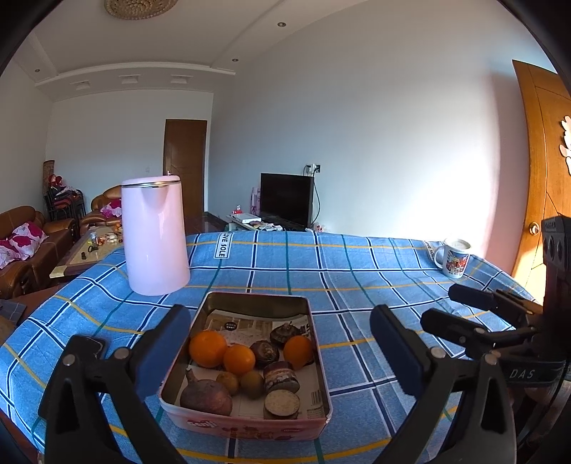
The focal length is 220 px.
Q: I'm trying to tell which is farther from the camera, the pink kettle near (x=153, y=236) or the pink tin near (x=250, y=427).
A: the pink kettle
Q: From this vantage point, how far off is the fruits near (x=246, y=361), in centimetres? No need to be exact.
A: roughly 21 cm
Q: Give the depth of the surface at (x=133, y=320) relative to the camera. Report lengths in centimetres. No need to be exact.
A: roughly 28 cm
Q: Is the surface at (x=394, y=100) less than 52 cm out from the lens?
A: no
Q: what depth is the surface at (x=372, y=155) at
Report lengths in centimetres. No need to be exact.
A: roughly 138 cm
